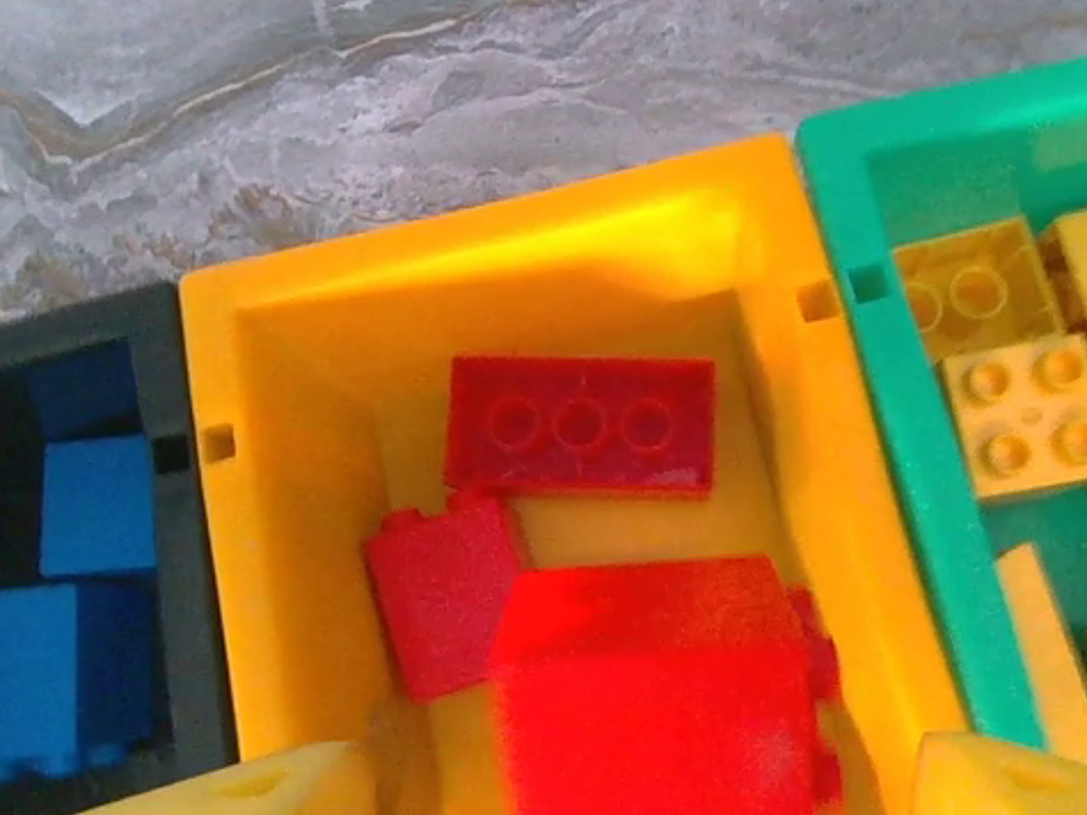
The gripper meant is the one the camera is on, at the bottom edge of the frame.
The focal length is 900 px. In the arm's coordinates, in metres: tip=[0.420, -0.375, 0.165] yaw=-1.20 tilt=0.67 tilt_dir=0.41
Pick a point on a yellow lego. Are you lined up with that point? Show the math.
Yellow lego: pixel (1021, 401)
Going straight down, the gripper lands at: (646, 752)
Gap right in the image ≈ 0.081 m
Gap up in the image ≈ 0.066 m
Image right, in the arm's axes = (cos(yaw), sin(yaw)) = (cos(-1.20), sin(-1.20)) = (0.362, -0.932)
Image up, in the arm's axes = (-sin(yaw), cos(yaw)) = (0.932, 0.362)
Move = gap right × image right + gap up × image up = 0.081 × (0.362, -0.932) + 0.066 × (0.932, 0.362) = (0.091, -0.052) m
New position = tip + move = (0.420, -0.375) + (0.091, -0.052) = (0.511, -0.427) m
Distance to move = √(0.091² + (-0.052)²) = 0.105 m
Lined up (within 0.02 m)? 0.105 ≥ 0.02, so no
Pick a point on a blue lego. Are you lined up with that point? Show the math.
Blue lego: pixel (46, 665)
Going straight down, the gripper lands at: (646, 752)
Gap right in the image ≈ -0.139 m
Gap up in the image ≈ 0.012 m
Image right, in the arm's axes = (cos(yaw), sin(yaw)) = (cos(-1.20), sin(-1.20)) = (0.362, -0.932)
Image up, in the arm's axes = (-sin(yaw), cos(yaw)) = (0.932, 0.362)
Move = gap right × image right + gap up × image up = -0.139 × (0.362, -0.932) + 0.012 × (0.932, 0.362) = (-0.039, 0.134) m
New position = tip + move = (0.420, -0.375) + (-0.039, 0.134) = (0.381, -0.241) m
Distance to move = √((-0.039)² + 0.134²) = 0.140 m
Lined up (within 0.02 m)? 0.140 ≥ 0.02, so no
